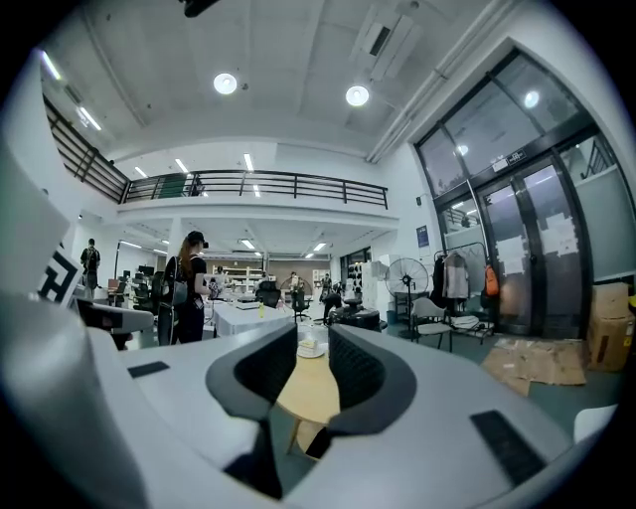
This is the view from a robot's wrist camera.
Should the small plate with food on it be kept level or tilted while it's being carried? Level
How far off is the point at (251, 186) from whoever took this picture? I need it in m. 3.25
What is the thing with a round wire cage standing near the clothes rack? Fan
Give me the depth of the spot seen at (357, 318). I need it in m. 0.55
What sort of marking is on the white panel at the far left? It has a bold black-and-white pattern of blocky, angular shapes.
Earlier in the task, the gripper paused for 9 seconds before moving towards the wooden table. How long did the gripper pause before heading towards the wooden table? It paused for 9 seconds.
